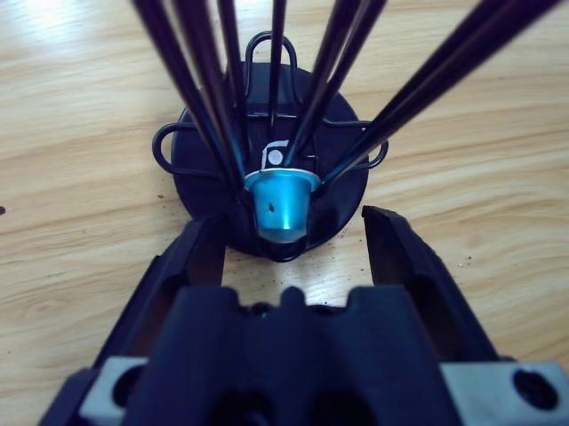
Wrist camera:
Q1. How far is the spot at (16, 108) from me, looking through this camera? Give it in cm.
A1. Approximately 14 centimeters

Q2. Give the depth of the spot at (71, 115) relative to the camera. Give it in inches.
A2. Approximately 6 inches

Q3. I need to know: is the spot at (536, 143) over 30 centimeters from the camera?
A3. No

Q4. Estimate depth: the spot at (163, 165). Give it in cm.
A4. Approximately 12 centimeters

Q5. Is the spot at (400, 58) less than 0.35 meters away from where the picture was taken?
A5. Yes

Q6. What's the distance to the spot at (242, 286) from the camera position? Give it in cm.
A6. Approximately 15 centimeters

